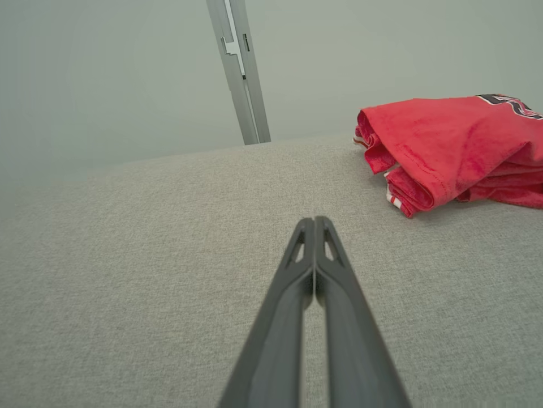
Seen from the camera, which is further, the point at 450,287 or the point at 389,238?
the point at 389,238

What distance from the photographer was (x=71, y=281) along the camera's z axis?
10.42 inches

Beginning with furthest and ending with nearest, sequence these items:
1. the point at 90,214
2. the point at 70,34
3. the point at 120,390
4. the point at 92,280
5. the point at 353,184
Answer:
1. the point at 70,34
2. the point at 90,214
3. the point at 353,184
4. the point at 92,280
5. the point at 120,390

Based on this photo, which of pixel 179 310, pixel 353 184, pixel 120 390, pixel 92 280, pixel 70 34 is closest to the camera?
pixel 120 390

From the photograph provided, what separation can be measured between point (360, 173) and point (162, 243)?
226 mm

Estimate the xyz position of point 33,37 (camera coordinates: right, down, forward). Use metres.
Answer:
(-0.533, -0.373, 0.656)

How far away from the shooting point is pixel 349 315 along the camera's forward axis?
6.5cm

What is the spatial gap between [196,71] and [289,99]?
228mm

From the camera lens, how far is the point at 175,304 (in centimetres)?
22.4

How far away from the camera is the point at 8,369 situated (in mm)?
210

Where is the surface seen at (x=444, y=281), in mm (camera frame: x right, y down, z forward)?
(127, 57, 194)

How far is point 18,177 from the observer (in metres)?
0.866

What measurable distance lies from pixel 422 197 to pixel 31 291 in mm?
359

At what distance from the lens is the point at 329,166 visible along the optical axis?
35.2 cm

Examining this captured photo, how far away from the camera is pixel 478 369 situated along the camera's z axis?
0.149m

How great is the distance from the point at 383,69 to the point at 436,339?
645mm

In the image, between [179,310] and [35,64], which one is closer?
[179,310]

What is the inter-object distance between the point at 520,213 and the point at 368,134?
172 mm

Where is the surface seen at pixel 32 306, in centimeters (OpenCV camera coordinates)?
(-20.0, 8.6, 25.1)

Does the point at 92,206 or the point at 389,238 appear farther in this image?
the point at 92,206

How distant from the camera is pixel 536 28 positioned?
54.2 centimetres

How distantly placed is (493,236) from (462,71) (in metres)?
0.596

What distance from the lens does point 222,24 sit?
623mm
